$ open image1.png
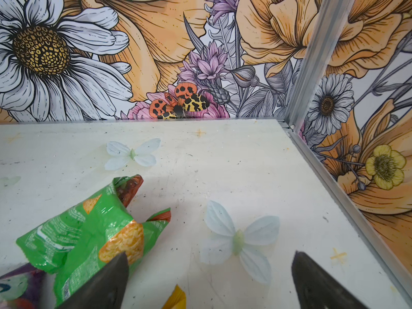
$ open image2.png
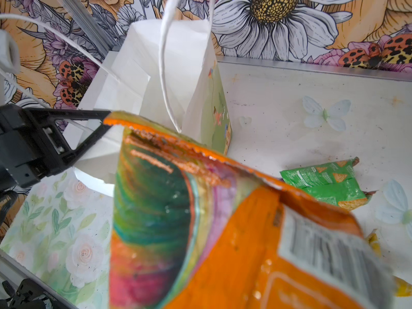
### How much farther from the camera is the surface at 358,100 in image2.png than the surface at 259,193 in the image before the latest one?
5.2 inches

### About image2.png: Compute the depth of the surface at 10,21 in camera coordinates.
19.7 inches

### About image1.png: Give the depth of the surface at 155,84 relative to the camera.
16.4 inches

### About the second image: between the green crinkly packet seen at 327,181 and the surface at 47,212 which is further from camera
the surface at 47,212

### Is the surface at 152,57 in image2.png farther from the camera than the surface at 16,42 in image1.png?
nope

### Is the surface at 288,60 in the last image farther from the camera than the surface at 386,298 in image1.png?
yep

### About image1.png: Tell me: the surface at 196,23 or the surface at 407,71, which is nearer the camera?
the surface at 407,71

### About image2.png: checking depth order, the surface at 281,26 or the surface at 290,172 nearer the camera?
the surface at 290,172

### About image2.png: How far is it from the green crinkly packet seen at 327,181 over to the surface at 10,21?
33.8 inches

